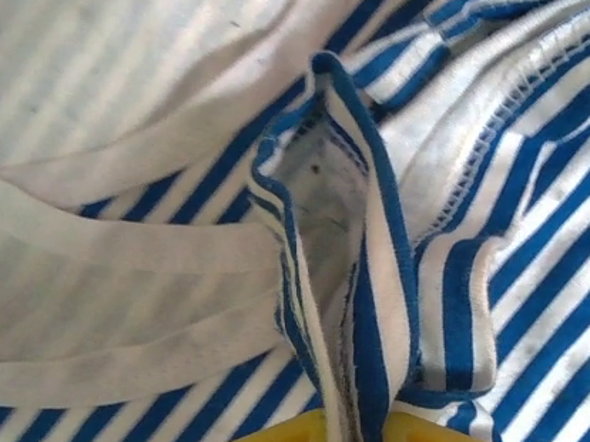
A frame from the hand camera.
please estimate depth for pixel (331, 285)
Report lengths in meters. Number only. 0.125
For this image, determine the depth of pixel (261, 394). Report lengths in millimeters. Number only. 139
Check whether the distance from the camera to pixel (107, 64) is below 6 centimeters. No
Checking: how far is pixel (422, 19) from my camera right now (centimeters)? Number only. 13.0
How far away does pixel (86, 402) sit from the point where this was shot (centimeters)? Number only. 14.1
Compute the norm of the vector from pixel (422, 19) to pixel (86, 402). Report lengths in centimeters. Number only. 12.2
